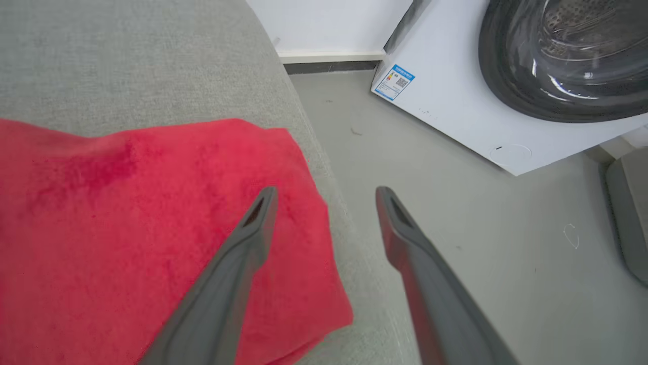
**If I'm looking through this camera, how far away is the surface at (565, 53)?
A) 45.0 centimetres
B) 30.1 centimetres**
A

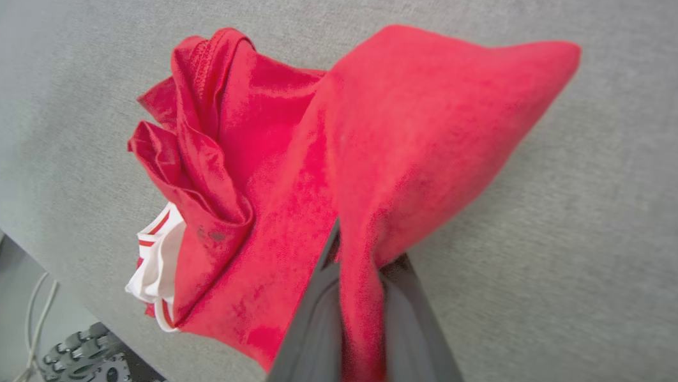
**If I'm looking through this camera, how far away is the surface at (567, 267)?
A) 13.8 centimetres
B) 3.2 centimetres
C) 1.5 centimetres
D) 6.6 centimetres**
A

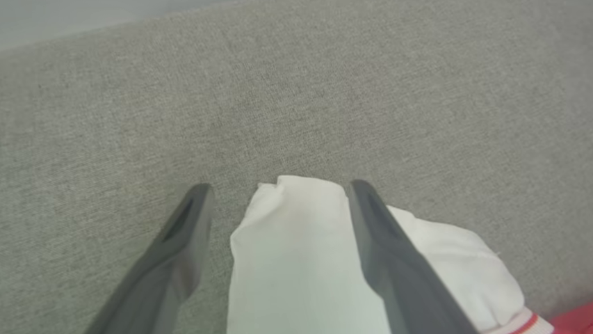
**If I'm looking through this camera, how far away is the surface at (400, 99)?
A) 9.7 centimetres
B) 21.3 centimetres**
B

